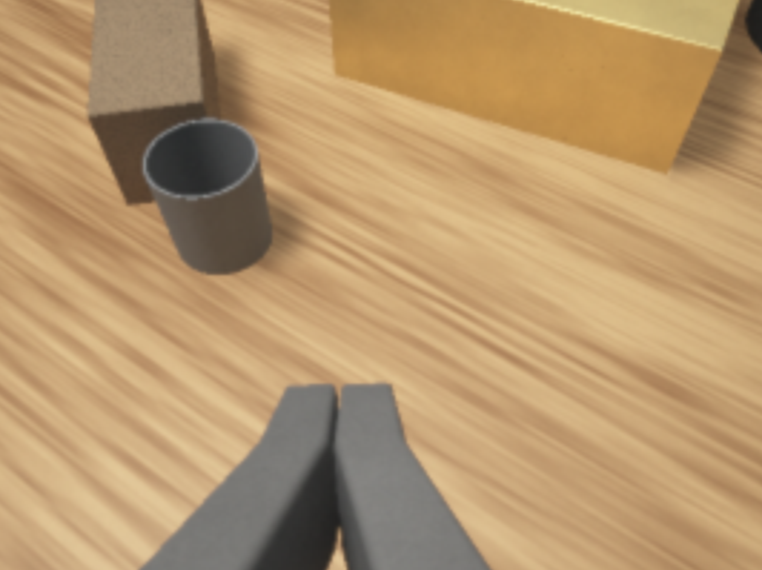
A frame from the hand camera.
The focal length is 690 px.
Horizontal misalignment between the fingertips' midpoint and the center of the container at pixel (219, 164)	0.177 m
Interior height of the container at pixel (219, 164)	0.046 m
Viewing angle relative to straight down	37°
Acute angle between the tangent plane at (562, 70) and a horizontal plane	90°
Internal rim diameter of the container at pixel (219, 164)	0.044 m
